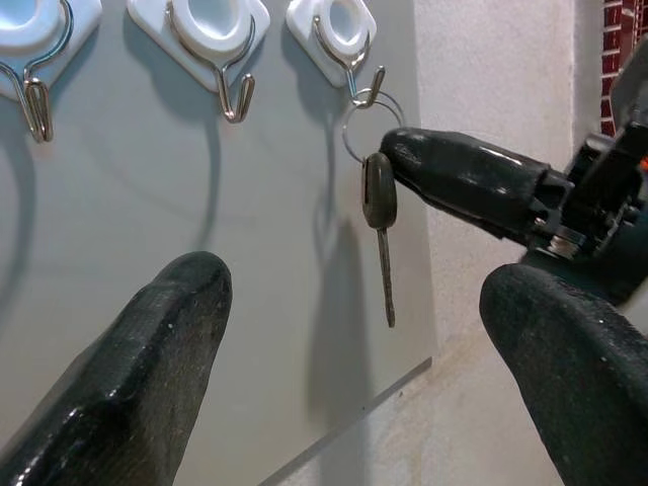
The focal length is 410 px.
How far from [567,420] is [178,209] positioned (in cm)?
13.6

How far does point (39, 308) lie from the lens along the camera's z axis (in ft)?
0.42

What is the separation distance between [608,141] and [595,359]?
116 mm

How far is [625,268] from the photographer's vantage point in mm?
147

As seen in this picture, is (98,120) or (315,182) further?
(315,182)

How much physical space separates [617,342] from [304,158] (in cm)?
14.9

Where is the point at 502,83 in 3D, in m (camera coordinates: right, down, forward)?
(0.137, -0.125, 0.321)

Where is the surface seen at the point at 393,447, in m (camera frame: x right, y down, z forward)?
(0.043, 0.134, 0.267)

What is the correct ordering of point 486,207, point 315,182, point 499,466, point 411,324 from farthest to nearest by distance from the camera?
point 499,466 > point 411,324 > point 315,182 > point 486,207

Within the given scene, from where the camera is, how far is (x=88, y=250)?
137 millimetres

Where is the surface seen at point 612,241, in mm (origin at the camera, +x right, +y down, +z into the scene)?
(102, 0, 147)

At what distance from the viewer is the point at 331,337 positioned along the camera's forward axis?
216mm

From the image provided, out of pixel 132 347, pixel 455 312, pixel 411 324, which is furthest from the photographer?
pixel 455 312

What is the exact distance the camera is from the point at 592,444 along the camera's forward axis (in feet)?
0.21

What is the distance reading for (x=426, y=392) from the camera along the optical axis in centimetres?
28.6

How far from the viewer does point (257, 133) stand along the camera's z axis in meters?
0.17

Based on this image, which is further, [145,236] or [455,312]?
[455,312]

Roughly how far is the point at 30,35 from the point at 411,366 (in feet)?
0.82

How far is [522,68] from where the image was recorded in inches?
13.41

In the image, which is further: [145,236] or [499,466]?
[499,466]

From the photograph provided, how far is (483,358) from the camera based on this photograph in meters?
0.34

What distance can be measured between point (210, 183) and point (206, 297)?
0.09 meters
